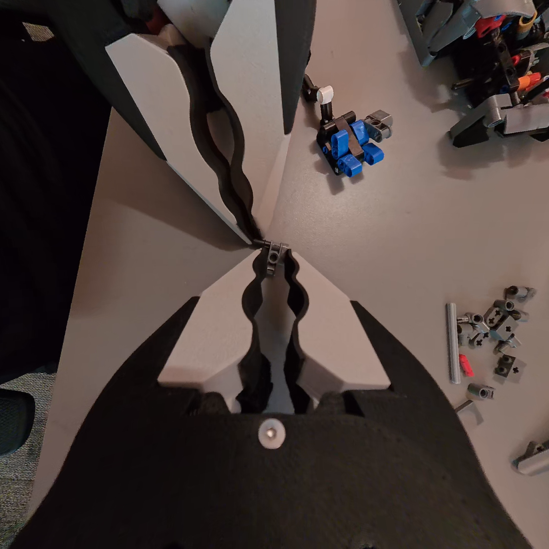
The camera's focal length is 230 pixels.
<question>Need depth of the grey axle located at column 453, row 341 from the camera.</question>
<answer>roughly 16.2 centimetres</answer>
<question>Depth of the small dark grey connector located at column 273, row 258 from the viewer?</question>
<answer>roughly 15.5 centimetres</answer>
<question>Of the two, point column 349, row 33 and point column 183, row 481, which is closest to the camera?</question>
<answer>point column 183, row 481</answer>
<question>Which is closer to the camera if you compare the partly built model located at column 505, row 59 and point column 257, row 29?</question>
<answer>point column 257, row 29</answer>
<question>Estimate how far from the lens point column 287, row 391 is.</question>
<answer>roughly 15.3 centimetres</answer>
